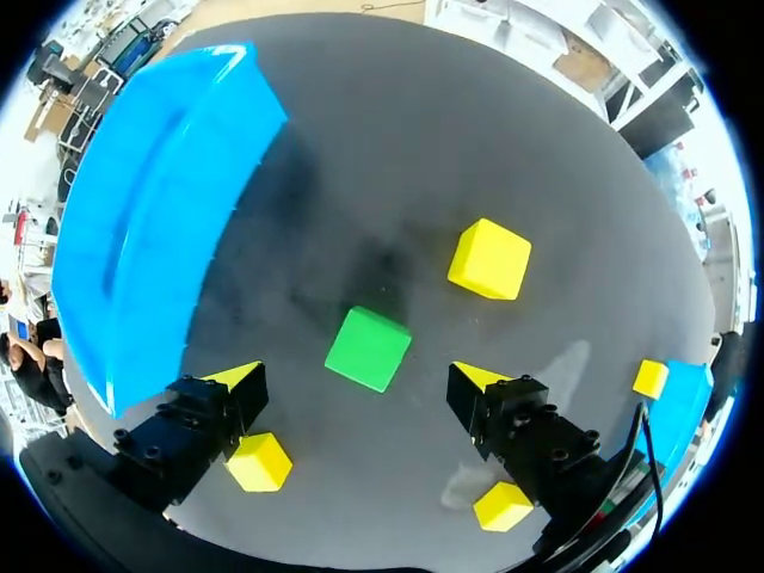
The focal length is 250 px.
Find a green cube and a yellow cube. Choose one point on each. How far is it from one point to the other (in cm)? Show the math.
Green cube: at (369, 347), depth ~ 10.3 cm
Yellow cube: at (259, 462), depth ~ 10.8 cm
Offset across the image ~ 10.1 cm
Depth offset = 10.8 - 10.3 = 0.5 cm
Straight-line distance = sqrt(offset across the image**2 + depth offset**2) = sqrt(10.1**2 + 0.5**2) = 10.1 cm
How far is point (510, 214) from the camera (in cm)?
12.7
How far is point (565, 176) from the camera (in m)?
0.123
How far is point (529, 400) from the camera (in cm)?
6.0
